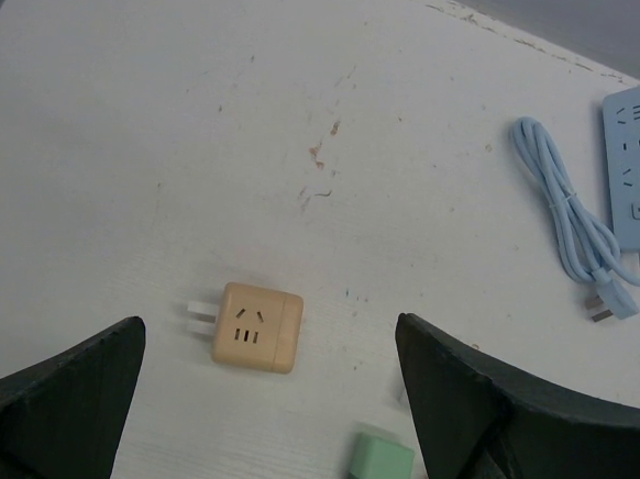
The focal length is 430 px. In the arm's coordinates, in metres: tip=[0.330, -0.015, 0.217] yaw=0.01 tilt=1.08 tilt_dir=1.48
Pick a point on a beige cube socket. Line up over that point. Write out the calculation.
Beige cube socket: at (257, 332)
Spot straight below the gripper: (241, 336)
Offset right in the image ≈ 0.011 m
Offset up in the image ≈ 0.002 m
Image right, in the arm's axes = (cos(yaw), sin(yaw)) = (cos(0.01), sin(0.01)) = (1.000, 0.010)
Image up, in the arm's axes = (-sin(yaw), cos(yaw)) = (-0.010, 1.000)
Move = offset right * image right + offset up * image up = 0.011 * (1.000, 0.010) + 0.002 * (-0.010, 1.000) = (0.011, 0.002) m
Target = tip + move = (0.330, -0.015) + (0.011, 0.002) = (0.341, -0.013) m
Distance to move = sqrt(0.011^2 + 0.002^2) = 0.011 m
Lined up before moving (within 0.02 m)? 0.011 < 0.02, so yes
